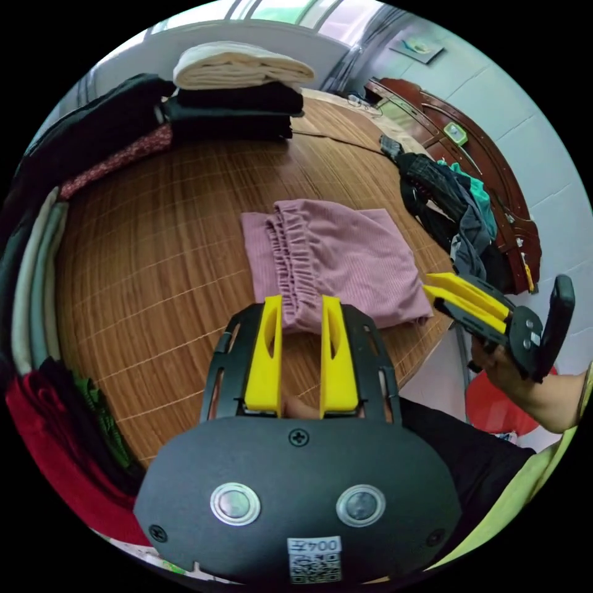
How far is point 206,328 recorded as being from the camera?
27.1 cm

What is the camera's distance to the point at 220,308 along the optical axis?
287mm

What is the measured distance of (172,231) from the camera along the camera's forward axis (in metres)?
0.282

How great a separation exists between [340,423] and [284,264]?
0.288 m

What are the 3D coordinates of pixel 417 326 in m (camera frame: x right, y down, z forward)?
(0.350, 0.070, 0.438)

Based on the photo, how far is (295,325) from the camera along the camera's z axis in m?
0.287

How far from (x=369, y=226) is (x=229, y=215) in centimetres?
33.2

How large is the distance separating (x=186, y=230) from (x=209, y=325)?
0.200 metres

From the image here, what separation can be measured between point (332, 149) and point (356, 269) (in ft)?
1.850

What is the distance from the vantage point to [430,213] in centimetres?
63.4

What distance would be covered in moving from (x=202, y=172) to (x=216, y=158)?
0.074 m

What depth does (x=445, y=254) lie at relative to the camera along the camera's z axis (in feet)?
2.110

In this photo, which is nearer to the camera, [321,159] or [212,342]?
[212,342]

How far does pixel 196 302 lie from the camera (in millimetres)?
275

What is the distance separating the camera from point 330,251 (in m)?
0.350

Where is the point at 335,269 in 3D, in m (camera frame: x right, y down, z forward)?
(0.076, -0.067, 0.347)

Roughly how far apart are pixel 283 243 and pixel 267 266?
0.056 m

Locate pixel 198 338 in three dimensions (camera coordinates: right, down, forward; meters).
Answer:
(-0.169, 0.061, 0.263)

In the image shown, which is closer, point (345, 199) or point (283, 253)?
point (283, 253)

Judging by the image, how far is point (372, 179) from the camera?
562mm

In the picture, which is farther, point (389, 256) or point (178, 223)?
point (389, 256)
